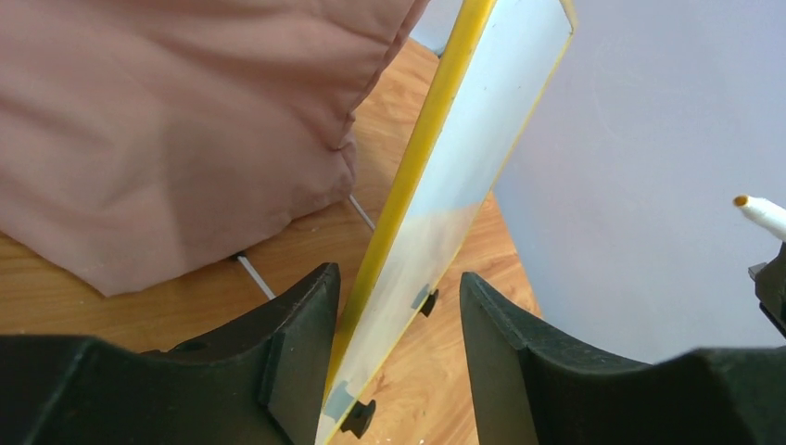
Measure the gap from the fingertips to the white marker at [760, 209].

12.1cm

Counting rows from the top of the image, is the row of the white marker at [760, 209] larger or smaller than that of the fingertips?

smaller

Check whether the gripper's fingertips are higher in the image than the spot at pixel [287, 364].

yes

